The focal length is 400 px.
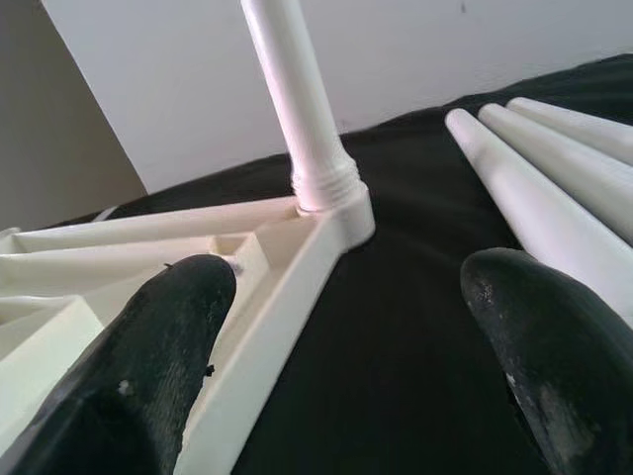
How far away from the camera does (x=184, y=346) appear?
7.2 centimetres

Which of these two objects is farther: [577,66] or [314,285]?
[577,66]

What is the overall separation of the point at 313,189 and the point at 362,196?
38mm

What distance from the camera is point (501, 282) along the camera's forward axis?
0.084 m

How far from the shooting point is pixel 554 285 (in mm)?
76

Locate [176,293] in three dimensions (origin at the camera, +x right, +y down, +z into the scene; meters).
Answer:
(-0.027, 0.012, 0.077)

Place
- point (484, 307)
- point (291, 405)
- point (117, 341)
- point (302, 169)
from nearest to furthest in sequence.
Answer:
point (117, 341)
point (484, 307)
point (291, 405)
point (302, 169)

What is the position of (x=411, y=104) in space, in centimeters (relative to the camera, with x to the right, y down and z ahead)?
(12.3, -16.6, 51.2)

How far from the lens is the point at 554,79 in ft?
1.537

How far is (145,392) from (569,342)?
6.8 cm

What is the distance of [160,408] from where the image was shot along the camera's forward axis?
63 mm

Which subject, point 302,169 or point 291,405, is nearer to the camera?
point 291,405

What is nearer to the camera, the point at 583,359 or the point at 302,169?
the point at 583,359

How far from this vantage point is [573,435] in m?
0.064

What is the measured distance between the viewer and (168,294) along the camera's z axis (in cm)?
7.6

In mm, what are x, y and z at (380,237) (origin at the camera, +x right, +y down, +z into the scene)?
(48, 4, 301)

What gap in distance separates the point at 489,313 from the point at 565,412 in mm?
25

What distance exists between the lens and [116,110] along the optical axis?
0.596 metres

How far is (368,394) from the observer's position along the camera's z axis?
0.587 ft

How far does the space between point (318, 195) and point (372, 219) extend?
51mm

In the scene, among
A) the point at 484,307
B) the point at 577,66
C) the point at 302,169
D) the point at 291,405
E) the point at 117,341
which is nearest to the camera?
the point at 117,341

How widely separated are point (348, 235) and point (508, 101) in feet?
1.000
